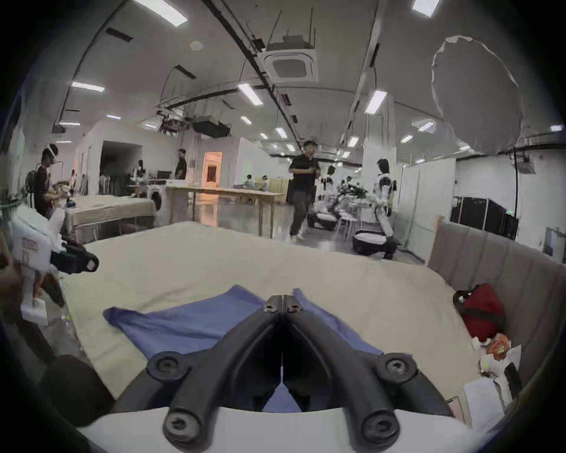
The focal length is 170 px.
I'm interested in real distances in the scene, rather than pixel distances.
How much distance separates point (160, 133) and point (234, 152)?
12.015 ft

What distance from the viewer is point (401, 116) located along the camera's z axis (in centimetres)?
478.2

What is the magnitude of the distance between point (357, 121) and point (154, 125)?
910.3 centimetres

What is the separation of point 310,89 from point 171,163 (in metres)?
6.742

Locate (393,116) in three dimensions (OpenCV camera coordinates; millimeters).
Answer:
(3981, -3999, 4299)

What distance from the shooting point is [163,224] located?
7.735ft

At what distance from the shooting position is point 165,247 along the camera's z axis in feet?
2.512

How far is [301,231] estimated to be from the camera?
143.36 inches

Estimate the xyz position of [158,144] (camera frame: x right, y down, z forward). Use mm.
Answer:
(-5441, -3594, 5413)

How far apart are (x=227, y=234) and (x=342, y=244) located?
223.6 cm

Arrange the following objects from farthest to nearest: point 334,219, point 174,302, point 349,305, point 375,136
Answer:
point 375,136 → point 334,219 → point 349,305 → point 174,302

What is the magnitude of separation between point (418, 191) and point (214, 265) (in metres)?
3.501

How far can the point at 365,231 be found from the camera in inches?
96.19

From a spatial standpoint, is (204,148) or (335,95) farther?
(204,148)

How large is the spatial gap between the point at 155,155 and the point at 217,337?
26.641 feet

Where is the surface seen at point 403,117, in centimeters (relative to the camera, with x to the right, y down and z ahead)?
(503.4, -457.5, 480.3)

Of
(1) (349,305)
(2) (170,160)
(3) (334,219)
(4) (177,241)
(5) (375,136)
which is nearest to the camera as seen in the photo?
(1) (349,305)

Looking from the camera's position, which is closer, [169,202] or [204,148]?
[169,202]

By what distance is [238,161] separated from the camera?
6.768m

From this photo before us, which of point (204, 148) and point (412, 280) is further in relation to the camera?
point (204, 148)

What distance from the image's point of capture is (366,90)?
4.125 metres

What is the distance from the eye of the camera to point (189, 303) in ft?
1.353

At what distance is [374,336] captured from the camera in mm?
356
